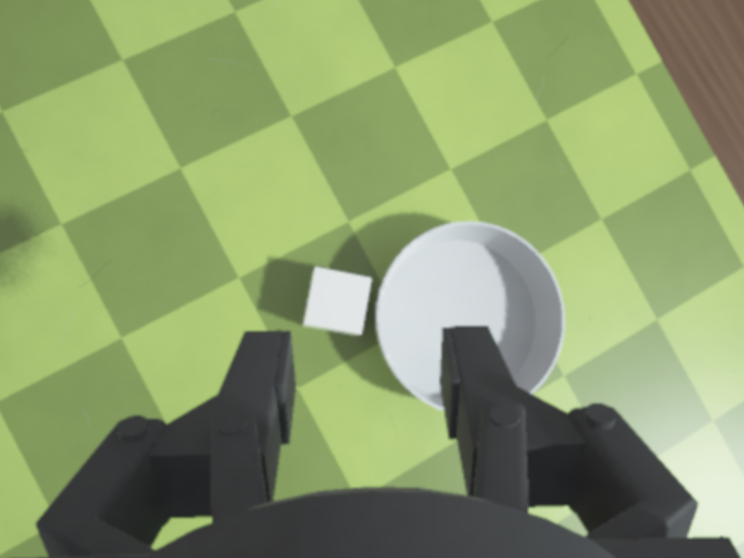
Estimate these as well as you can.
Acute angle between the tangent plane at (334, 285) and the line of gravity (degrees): 90 degrees
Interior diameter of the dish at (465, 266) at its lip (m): 0.075 metres
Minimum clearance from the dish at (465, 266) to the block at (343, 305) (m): 0.004 metres
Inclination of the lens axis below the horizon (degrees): 80 degrees
